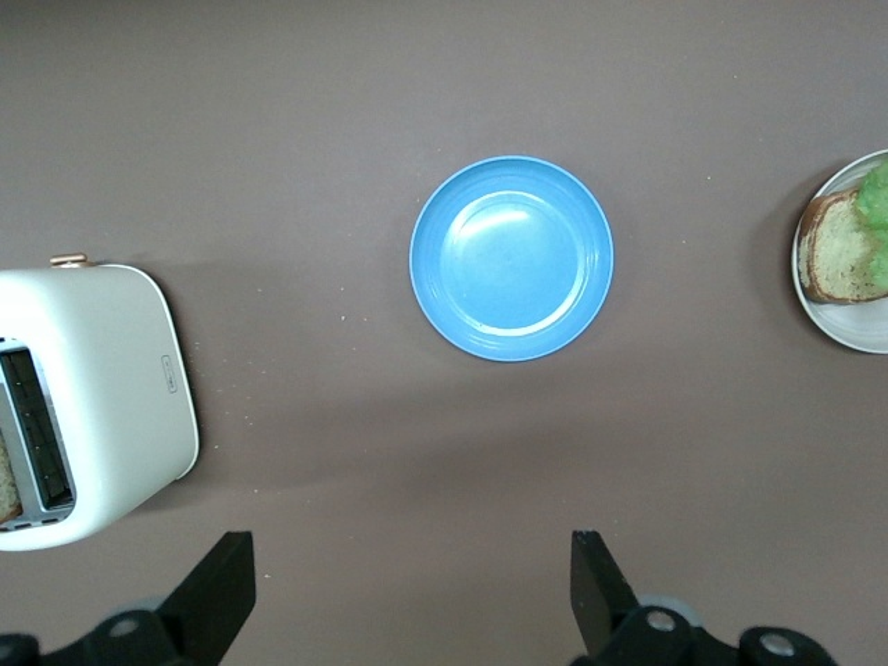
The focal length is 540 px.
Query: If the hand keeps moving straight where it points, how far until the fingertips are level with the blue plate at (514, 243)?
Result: Around 38.4 cm
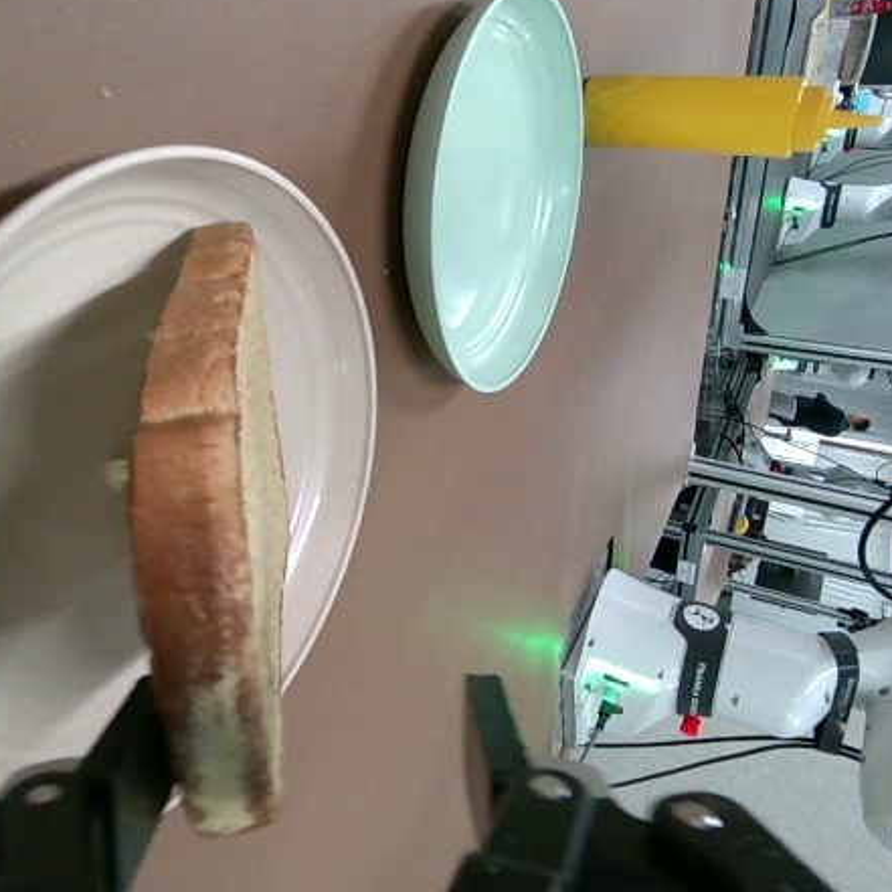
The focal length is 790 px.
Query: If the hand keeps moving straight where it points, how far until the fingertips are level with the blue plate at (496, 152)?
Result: Around 27.6 cm
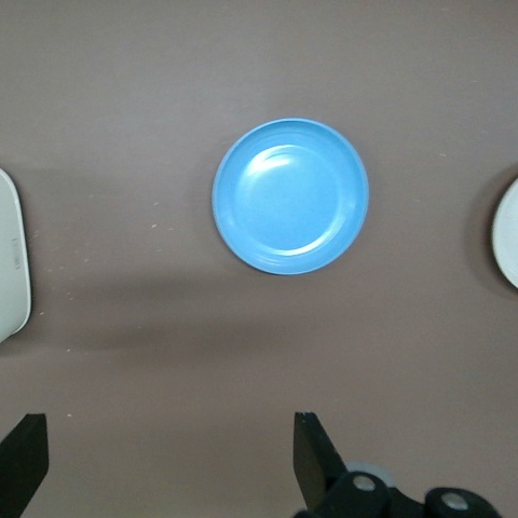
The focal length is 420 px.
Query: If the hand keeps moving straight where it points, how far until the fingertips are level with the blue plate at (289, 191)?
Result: Around 39.5 cm
